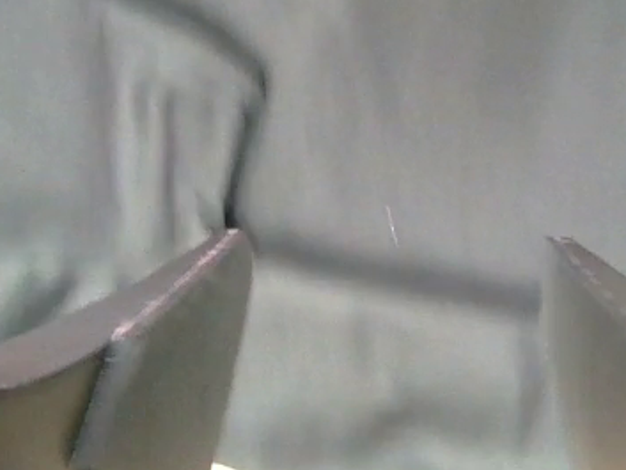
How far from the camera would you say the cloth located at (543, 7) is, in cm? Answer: 18.5 centimetres
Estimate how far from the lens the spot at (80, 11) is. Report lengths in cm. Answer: 23.7 centimetres
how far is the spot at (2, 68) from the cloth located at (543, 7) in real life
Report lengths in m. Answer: 0.191 metres
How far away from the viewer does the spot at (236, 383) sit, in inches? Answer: 11.5 inches
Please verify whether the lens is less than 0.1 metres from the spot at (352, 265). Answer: nope
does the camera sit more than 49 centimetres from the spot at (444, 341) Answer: nope
